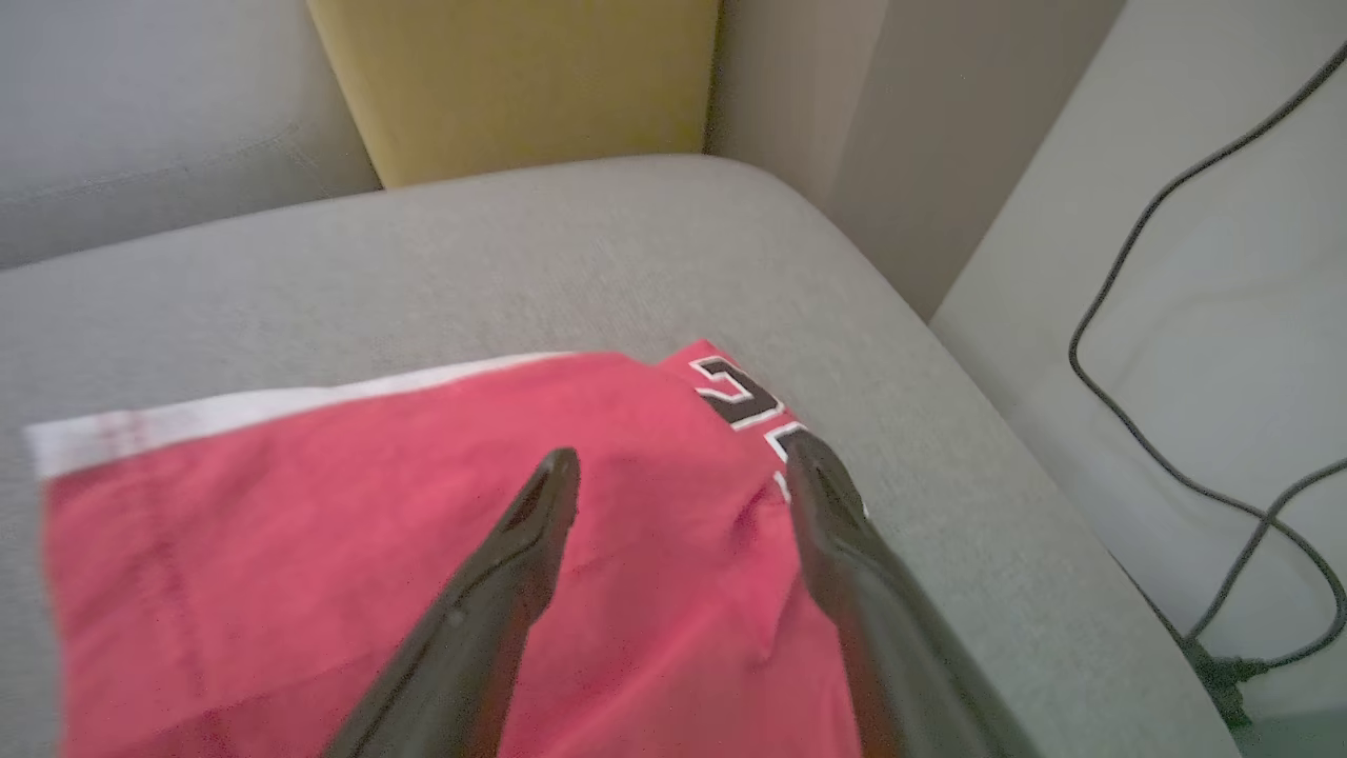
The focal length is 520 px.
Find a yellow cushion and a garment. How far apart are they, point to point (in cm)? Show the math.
Yellow cushion: at (493, 85), depth ~ 38.6 cm
Garment: at (213, 572), depth ~ 17.5 cm
Gap in the image plane ~ 30.7 cm
Depth gap = 38.6 - 17.5 = 21.1 cm
Total distance = sqrt(gap in the image plane**2 + depth gap**2) = sqrt(30.7**2 + 21.1**2) = 37.3 cm
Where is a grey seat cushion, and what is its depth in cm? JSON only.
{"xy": [634, 254], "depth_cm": 31.0}
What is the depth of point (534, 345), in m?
0.26
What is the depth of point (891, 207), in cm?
45.2
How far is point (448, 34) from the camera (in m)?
0.35
